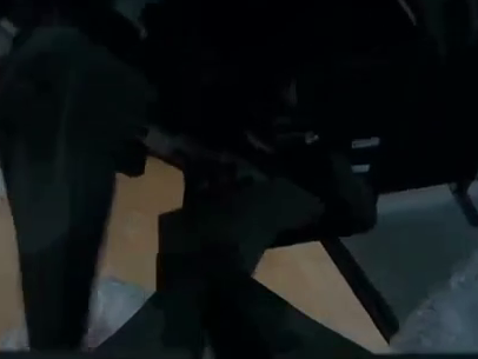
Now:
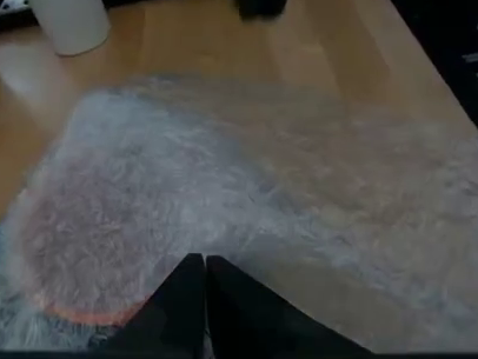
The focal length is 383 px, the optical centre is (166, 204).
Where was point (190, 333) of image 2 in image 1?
on the gripper
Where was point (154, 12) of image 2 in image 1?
hidden
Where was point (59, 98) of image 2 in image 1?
out of view
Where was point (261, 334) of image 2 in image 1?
on the gripper
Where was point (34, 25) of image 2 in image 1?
out of view
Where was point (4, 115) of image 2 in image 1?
out of view
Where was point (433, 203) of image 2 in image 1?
hidden
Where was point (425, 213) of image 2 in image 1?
out of view
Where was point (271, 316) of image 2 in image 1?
on the gripper
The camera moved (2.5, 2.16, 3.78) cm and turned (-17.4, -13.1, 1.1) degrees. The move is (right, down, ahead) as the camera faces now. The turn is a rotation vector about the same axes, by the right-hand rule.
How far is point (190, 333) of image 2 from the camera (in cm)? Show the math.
Match in image 1: it moves with the camera, so can't triangulate
Depth by eye ~ 6.3 cm
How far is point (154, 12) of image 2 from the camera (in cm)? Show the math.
Match in image 1: hidden, so can't triangulate
Depth by eye ~ 45.3 cm
